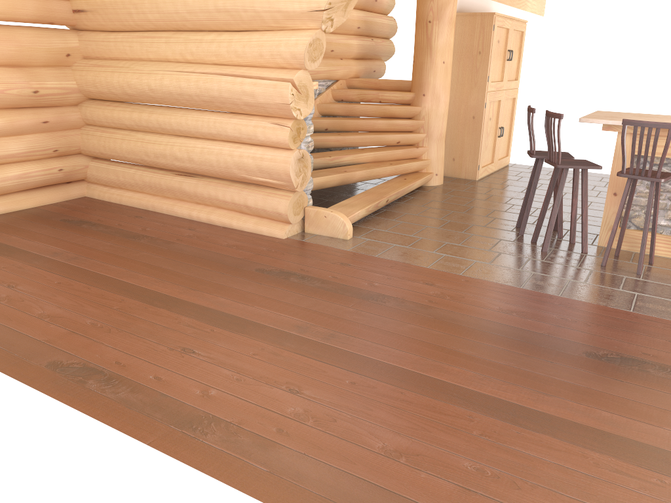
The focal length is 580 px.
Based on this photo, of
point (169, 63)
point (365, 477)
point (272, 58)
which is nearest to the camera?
point (365, 477)

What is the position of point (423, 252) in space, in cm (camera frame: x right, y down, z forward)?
(84, 1, 555)

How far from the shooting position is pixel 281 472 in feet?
8.44

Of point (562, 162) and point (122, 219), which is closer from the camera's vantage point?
point (562, 162)

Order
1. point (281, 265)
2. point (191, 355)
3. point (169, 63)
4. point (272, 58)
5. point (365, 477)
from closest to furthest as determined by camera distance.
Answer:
point (365, 477), point (191, 355), point (281, 265), point (272, 58), point (169, 63)

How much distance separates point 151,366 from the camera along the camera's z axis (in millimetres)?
3404

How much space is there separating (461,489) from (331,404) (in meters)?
0.84

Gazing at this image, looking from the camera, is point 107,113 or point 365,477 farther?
point 107,113

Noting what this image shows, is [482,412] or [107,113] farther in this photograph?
[107,113]

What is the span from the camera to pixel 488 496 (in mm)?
2468

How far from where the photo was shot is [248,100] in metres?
5.60

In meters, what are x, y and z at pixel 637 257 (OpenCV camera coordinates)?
(2.90, 0.06, 5.58)

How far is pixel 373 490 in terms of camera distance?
2.48 m

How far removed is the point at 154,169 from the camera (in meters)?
6.76

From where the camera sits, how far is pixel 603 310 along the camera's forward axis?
4.36 meters

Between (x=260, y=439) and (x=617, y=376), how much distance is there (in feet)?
7.03

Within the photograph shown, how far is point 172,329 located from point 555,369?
2452 mm

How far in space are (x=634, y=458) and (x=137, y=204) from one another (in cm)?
574

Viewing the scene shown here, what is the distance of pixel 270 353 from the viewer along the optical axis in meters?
3.58

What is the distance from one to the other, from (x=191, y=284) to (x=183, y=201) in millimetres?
2194

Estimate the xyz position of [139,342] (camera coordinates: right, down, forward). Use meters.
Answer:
(-1.24, 0.57, 3.68)

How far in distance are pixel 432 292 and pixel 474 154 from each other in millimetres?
4834

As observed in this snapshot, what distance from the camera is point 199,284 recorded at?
4626 millimetres
